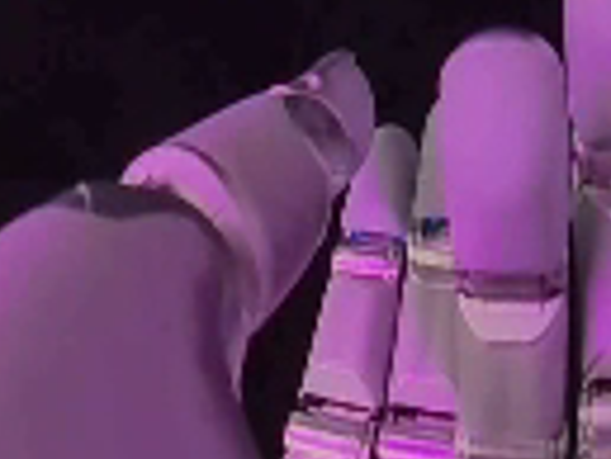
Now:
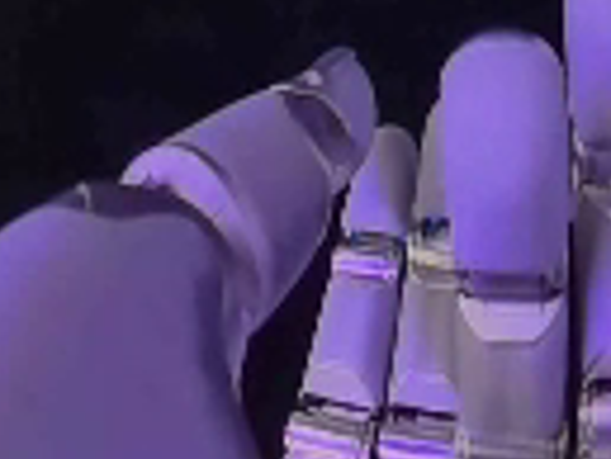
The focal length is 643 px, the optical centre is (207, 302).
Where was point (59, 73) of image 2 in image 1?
[78, 15]
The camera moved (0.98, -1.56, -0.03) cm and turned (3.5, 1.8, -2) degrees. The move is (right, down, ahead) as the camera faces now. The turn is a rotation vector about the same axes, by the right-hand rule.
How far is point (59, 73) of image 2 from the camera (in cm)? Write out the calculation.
Match in image 1: (78, 15)
Lens distortion: too large to triangulate
Estimated depth: about 74.8 cm
